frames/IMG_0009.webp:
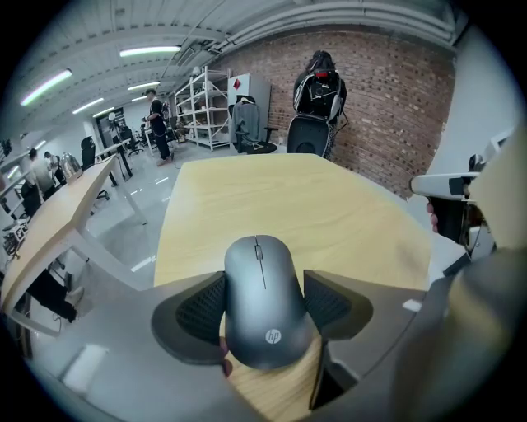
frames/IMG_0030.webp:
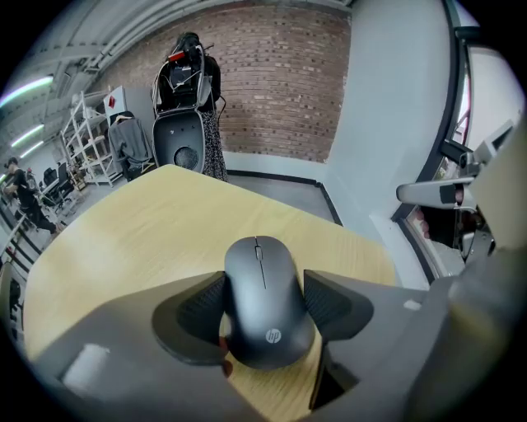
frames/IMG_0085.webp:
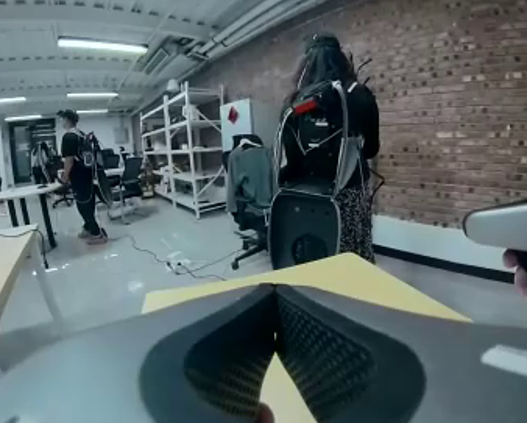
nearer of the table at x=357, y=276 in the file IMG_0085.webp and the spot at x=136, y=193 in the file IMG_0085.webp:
The table at x=357, y=276 in the file IMG_0085.webp
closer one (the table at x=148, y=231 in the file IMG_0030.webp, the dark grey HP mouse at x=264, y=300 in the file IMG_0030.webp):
The dark grey HP mouse
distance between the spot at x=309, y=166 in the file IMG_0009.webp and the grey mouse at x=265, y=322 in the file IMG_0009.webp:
46.3 cm
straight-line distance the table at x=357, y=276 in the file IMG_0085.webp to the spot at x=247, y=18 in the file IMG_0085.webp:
274.3 cm
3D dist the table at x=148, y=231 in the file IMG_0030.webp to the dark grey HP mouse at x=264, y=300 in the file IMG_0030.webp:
18.3 cm
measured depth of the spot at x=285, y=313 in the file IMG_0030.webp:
6.6 cm
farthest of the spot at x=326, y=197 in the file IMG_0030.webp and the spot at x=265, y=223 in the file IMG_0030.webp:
The spot at x=326, y=197 in the file IMG_0030.webp
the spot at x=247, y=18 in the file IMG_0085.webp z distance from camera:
204.8 cm
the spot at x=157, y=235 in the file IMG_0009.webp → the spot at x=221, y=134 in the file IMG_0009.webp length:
314.4 cm
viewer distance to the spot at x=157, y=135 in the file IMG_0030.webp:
53.0 cm
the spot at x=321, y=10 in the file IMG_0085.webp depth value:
181.9 cm
